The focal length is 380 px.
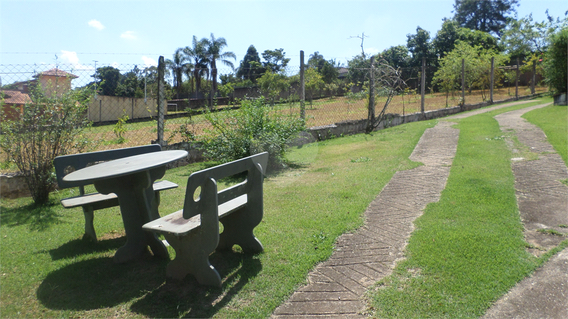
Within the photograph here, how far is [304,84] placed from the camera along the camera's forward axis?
9.17 m

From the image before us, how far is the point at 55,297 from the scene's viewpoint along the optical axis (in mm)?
2582

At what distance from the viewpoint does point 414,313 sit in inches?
89.2

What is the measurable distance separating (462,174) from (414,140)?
338 cm

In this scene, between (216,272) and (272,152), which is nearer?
(216,272)

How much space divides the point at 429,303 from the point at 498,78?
2460cm

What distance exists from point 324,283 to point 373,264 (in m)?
0.46

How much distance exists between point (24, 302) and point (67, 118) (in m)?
2.99

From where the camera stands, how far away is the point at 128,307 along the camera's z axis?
245 centimetres

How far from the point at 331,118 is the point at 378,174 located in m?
5.17

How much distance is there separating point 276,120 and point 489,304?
15.6ft

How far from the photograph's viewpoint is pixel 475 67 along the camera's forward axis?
19.4m

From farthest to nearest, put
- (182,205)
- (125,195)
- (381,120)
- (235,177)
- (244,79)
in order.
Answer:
1. (381,120)
2. (244,79)
3. (235,177)
4. (182,205)
5. (125,195)

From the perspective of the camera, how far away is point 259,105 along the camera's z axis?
6590mm

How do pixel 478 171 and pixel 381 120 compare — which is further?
pixel 381 120

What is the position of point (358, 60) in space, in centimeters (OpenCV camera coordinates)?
(218, -293, 1114)

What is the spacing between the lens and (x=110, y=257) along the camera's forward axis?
3252 millimetres

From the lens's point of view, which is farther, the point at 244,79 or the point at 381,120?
the point at 381,120

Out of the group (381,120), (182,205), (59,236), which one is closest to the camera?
(59,236)

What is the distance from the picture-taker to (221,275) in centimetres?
286

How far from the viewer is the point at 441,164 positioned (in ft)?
19.5

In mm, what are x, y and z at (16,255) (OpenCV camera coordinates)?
(-2325, 831, 3285)

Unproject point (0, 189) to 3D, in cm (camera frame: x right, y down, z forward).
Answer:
(-383, 40, 511)
